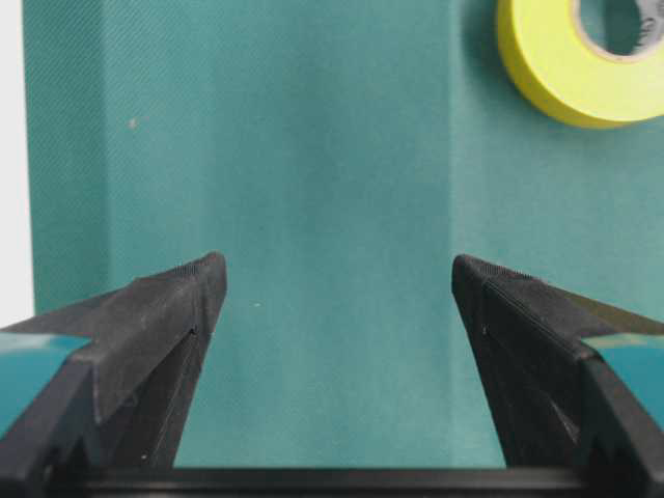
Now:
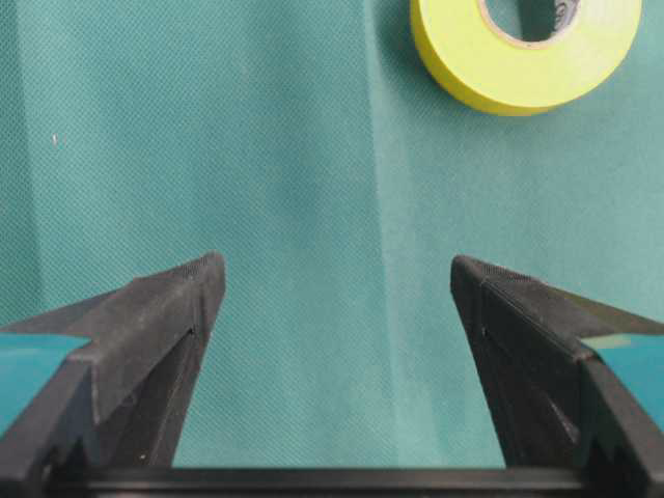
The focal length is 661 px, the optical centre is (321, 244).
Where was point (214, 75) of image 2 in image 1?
[295, 68]
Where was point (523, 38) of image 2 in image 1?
[608, 50]
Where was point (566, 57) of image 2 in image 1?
[654, 74]
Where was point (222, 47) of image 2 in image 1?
[305, 40]
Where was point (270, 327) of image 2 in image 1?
[334, 324]
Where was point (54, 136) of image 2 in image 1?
[132, 120]
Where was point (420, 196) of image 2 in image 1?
[493, 203]
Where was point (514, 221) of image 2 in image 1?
[584, 234]
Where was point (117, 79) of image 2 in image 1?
[198, 66]
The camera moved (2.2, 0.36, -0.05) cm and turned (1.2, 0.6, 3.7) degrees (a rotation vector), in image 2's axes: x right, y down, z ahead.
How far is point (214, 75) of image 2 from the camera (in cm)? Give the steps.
Match in image 1: (295, 68)
Lens distortion: small
Without the rotation = (295, 68) rotated by (-1.2, -0.6, -3.7) degrees = (277, 85)
Parallax in x = 277 - 214 = 63 px
Pixels from centre = 277 - 321 = -44 px
Depth = (focal length * move right - pixels from centre * move ahead) / parallax = (661 * 2.2 - (-44) * (-0.05)) / 63 = (1454.2 - 2.2) / 63 = 1452 / 63 = 23.0 cm
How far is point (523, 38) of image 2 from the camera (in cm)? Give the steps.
Match in image 1: (608, 50)
Lens distortion: small
Without the rotation = (608, 50) rotated by (-1.2, -0.6, -3.7) degrees = (586, 48)
Parallax in x = 586 - 523 = 63 px
Pixels from centre = 586 - 321 = 265 px
Depth = (focal length * move right - pixels from centre * move ahead) / parallax = (661 * 2.2 - 265 * (-0.05)) / 63 = (1454.2 - (-13.25)) / 63 = 1467.45 / 63 = 23.3 cm
